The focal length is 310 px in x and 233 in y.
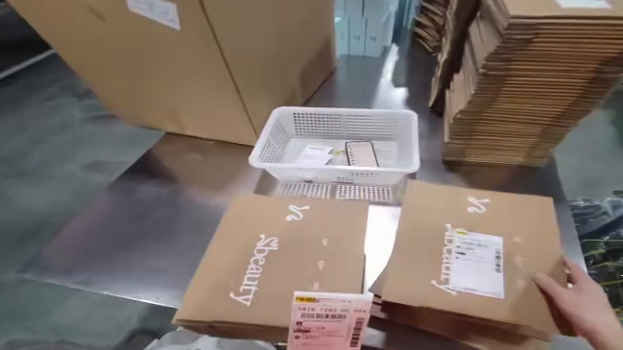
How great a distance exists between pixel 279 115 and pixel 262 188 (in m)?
0.28

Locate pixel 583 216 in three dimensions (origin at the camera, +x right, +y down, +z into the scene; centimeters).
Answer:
(75.0, 15.0, 76.8)

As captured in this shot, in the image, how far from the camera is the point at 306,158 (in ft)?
3.02

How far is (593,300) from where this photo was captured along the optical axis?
33.0cm

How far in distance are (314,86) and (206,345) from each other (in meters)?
1.36

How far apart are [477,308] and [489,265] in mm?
90

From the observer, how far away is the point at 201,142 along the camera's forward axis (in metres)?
1.05

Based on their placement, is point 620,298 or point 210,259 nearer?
point 210,259

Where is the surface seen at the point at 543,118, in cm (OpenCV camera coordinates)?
(50.9, -16.3, 66.3)

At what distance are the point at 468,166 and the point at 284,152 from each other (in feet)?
1.71

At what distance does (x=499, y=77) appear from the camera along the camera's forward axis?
24.34 inches

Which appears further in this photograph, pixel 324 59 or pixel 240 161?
pixel 324 59

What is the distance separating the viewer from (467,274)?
414mm

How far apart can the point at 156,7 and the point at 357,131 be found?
0.54 m

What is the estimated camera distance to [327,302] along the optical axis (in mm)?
279

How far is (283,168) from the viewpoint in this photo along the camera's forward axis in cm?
84.8

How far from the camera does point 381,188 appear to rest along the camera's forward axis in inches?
30.98

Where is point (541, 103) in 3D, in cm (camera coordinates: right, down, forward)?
(48.1, -19.5, 63.7)

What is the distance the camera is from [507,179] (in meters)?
0.78

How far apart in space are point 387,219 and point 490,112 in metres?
0.39
